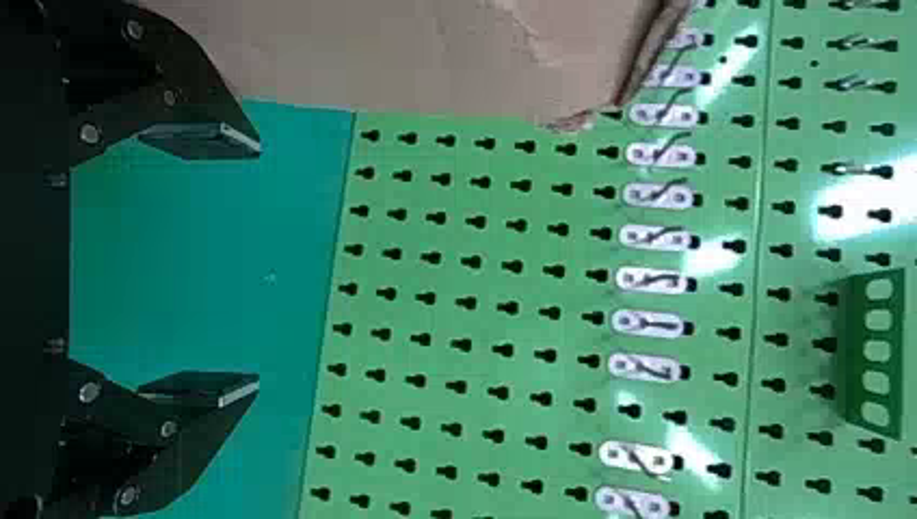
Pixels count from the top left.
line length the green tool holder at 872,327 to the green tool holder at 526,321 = 0.37 metres
